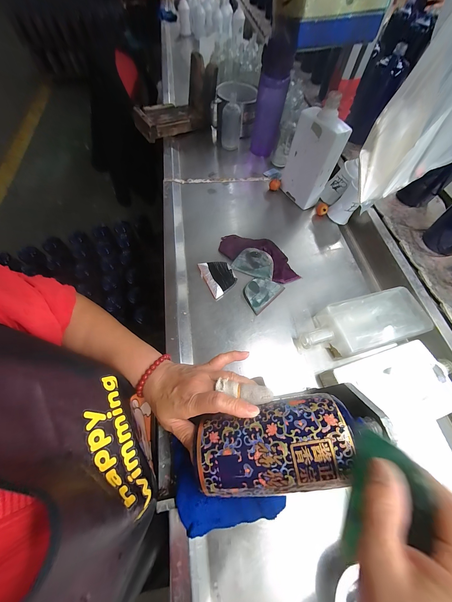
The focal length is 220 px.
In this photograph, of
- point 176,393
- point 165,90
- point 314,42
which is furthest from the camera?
point 165,90

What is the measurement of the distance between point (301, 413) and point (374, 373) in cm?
18.0

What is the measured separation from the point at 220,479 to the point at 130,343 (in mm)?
201

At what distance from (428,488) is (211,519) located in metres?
0.212

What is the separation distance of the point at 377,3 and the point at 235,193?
14.04 inches

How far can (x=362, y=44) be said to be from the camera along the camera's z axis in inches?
14.63

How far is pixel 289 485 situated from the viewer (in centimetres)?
19.8

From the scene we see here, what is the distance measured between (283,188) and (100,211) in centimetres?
140.4

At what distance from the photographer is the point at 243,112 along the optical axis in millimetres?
618

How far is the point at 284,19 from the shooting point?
1.259 feet

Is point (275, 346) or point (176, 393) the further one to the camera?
point (275, 346)

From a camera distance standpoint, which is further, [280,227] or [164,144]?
[164,144]

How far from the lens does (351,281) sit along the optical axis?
0.461 metres

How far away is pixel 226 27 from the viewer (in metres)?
1.063

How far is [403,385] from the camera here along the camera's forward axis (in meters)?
0.317

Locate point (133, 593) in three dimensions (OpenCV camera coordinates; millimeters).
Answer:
(-89, 284, 210)

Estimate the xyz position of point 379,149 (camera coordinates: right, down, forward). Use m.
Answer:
(0.220, -0.218, 0.311)

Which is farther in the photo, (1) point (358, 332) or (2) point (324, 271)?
(2) point (324, 271)

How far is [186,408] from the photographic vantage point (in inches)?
9.40

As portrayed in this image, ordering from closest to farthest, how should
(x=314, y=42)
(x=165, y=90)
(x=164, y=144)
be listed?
1. (x=314, y=42)
2. (x=164, y=144)
3. (x=165, y=90)

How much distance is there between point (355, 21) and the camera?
1.094 feet

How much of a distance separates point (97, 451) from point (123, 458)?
0.103ft

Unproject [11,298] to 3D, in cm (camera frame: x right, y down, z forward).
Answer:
(-21.3, -0.3, 21.4)
